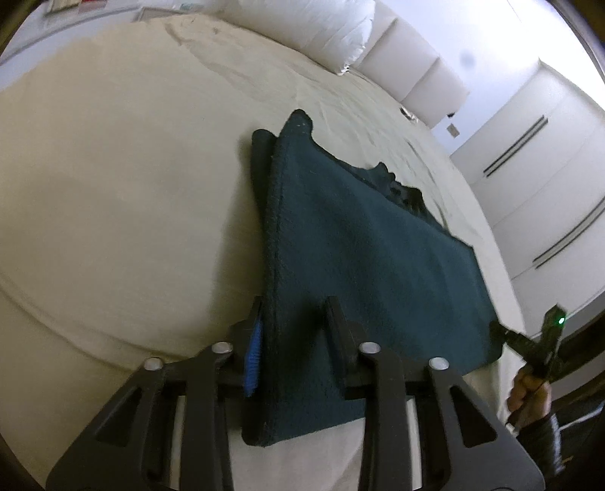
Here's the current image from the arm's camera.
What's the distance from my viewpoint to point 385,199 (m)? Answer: Maybe 0.249 metres.
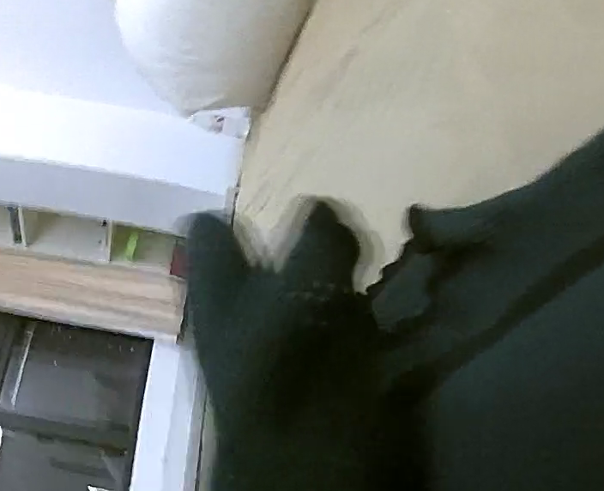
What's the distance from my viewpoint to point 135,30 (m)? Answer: Maybe 1.070 metres.
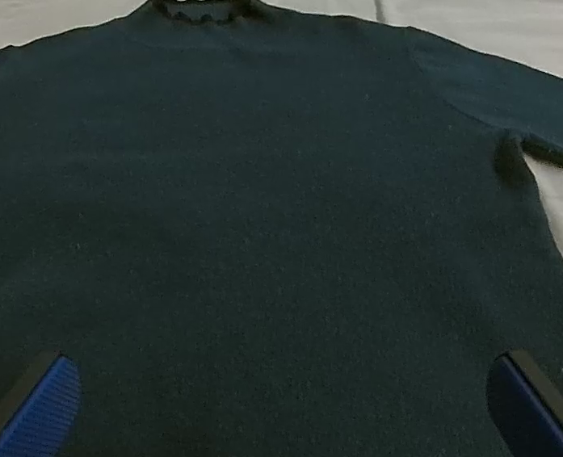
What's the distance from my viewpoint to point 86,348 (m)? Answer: Maybe 0.233 metres.
